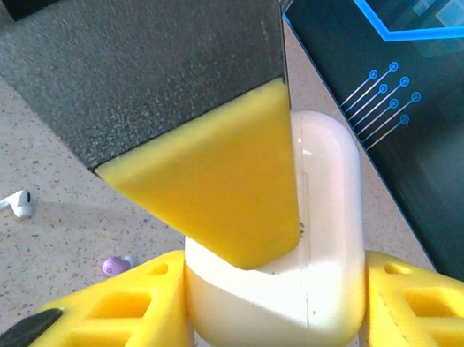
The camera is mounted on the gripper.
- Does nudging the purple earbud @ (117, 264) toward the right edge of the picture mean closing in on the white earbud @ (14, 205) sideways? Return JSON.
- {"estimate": "no"}
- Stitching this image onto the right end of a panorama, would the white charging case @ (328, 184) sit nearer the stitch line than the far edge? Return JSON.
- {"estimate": "no"}
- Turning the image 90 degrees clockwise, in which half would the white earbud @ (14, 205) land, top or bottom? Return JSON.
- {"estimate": "top"}
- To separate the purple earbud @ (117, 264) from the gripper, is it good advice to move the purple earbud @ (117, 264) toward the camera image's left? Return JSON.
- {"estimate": "yes"}
